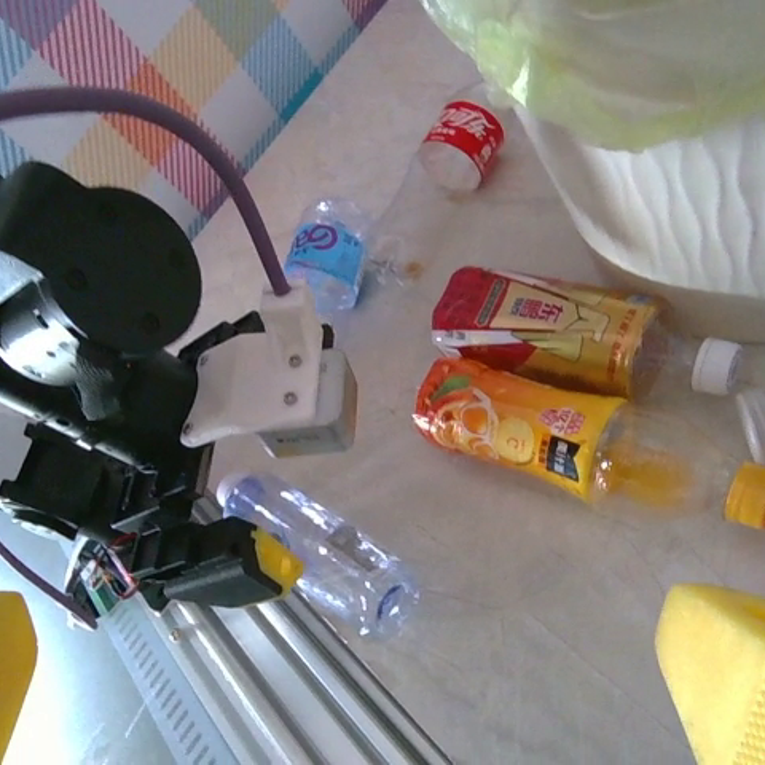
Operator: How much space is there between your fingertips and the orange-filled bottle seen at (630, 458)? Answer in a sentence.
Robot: I'd put it at 29.9 centimeters.
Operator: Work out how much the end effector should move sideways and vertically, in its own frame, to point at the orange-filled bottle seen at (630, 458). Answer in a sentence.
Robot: Shift 16.1 centimeters right and 11.6 centimeters down.
